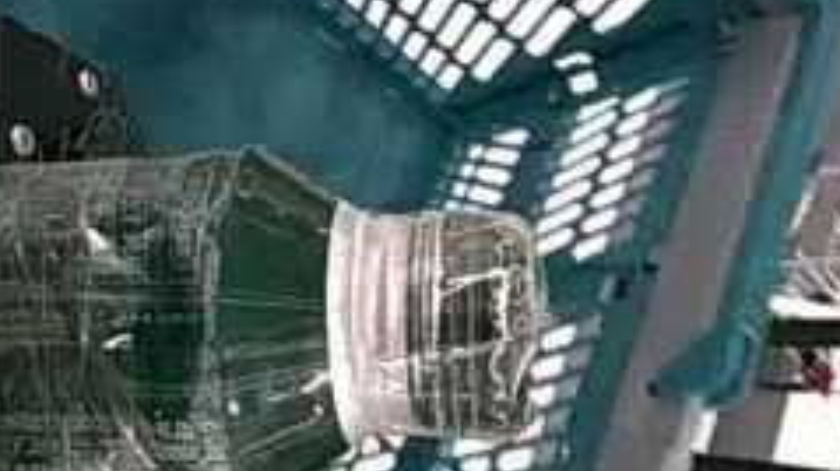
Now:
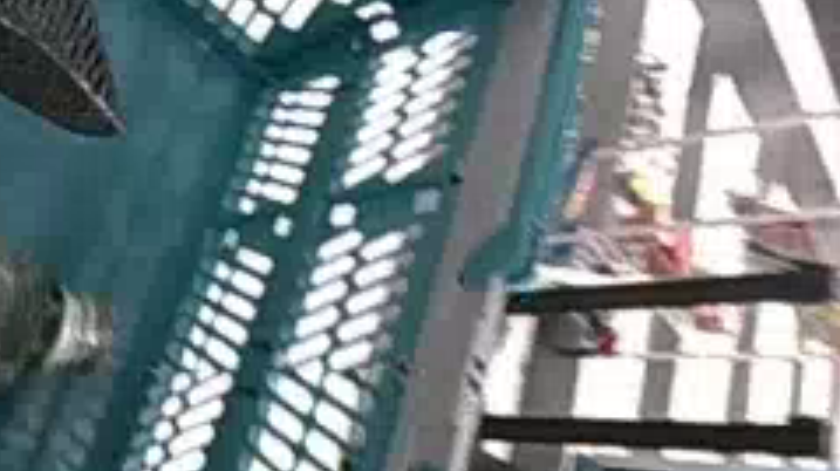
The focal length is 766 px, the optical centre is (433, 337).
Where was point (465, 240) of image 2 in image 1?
[659, 344]
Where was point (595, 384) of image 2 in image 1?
[803, 425]
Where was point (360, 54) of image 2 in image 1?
[556, 106]
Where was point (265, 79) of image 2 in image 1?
[454, 126]
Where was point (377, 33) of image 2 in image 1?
[576, 85]
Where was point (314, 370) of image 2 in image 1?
[479, 469]
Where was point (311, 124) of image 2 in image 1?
[497, 183]
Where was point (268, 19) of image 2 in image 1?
[458, 70]
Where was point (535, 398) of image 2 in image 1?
[731, 437]
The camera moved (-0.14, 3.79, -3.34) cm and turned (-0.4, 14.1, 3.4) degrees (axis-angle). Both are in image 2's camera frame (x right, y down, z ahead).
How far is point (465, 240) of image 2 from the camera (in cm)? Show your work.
Same point in image 1: (659, 344)
Lens distortion: small
With the camera's turn undone = (659, 344) rotated by (0.4, -14.1, -3.4) degrees = (464, 331)
Parallax in y = 331 - 240 = 91 px
Pixels from centre = 331 - 337 = -6 px
Depth = (focal length * move down - pixels from centre * move ahead) / parallax = (766 * 3.79 - (-6) * (-3.34)) / 91 = (2903.14 - 20.04) / 91 = 2883.1 / 91 = 31.7 cm
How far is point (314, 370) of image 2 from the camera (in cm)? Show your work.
Same point in image 1: (479, 469)
Lens distortion: small
With the camera's turn undone = (479, 469) rotated by (0.4, -14.1, -3.4) degrees = (297, 468)
Parallax in y = 468 - 370 = 98 px
Pixels from centre = 468 - 337 = 131 px
Depth = (focal length * move down - pixels from centre * move ahead) / parallax = (766 * 3.79 - 131 * (-3.34)) / 98 = (2903.14 - (-437.54)) / 98 = 3340.68 / 98 = 34.1 cm
